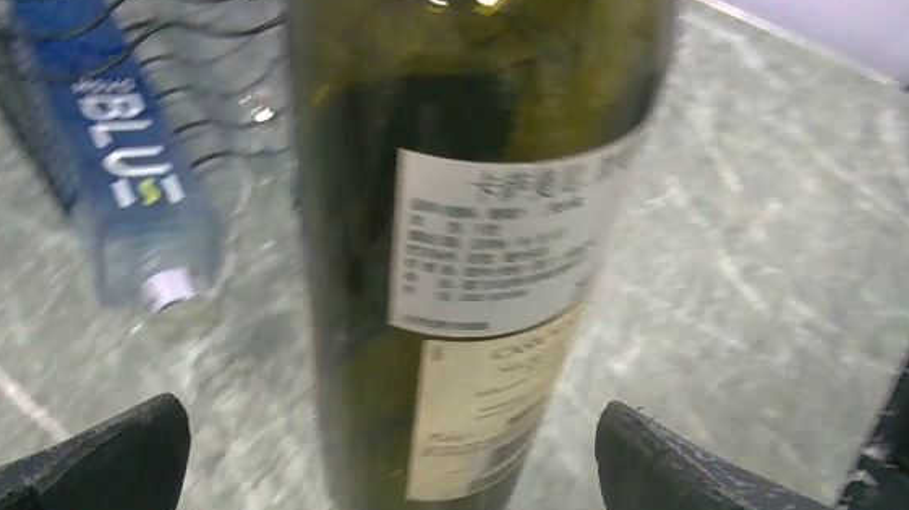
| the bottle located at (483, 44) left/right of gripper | right |
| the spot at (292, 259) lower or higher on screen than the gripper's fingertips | higher |
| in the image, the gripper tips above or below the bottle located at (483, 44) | below |
